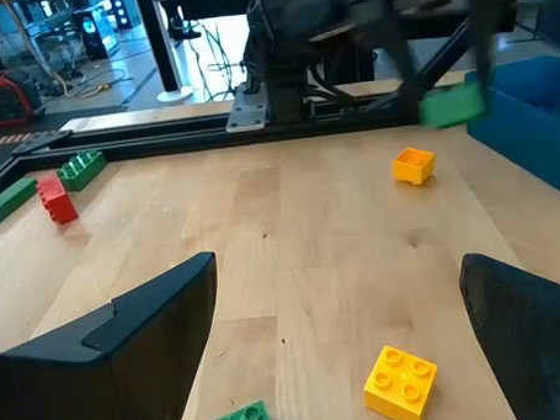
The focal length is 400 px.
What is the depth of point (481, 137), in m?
0.44
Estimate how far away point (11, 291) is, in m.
0.34
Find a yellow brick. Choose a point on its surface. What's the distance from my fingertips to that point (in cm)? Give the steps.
Where the fingertips would meet: at (339, 278), depth: about 11.0 cm
Yellow brick: at (400, 379), depth: about 21.8 cm
Forward = object depth - fingertip depth = 21.8 - 11.0 = 10.8 cm
Right of the fingertips: about 4.4 cm
Down from the fingertips: about 7.5 cm
Straight-line distance = sqrt(forward^2 + right^2 + down^2) = sqrt(10.8^2 + 4.4^2 + 7.5^2) = 13.9 cm
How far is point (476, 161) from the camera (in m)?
0.42
